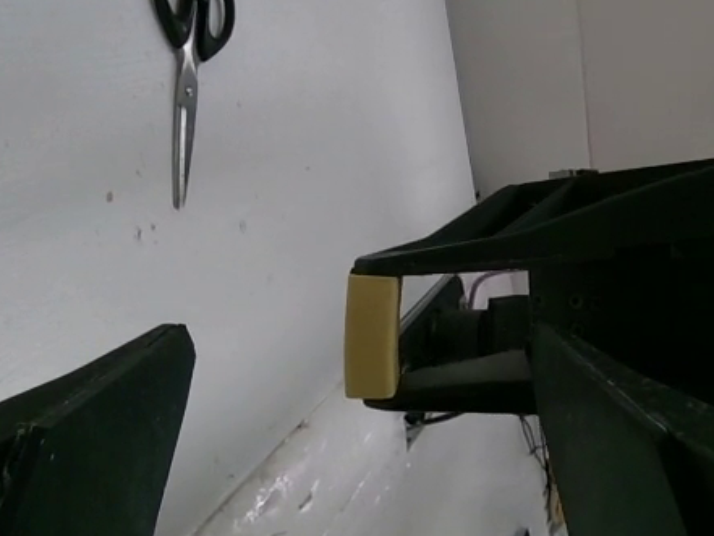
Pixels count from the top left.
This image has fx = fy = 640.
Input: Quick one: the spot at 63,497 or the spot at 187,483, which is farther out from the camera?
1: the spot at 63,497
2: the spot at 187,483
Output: 2
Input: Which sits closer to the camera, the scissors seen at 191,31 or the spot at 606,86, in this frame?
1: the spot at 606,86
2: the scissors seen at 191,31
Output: 2
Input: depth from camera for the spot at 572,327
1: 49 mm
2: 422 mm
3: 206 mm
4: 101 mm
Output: 3
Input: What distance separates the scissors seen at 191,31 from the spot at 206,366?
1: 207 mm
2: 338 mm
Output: 1
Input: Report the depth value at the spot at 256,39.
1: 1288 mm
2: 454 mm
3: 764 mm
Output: 2
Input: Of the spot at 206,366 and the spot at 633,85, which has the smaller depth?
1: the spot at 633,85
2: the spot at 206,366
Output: 2
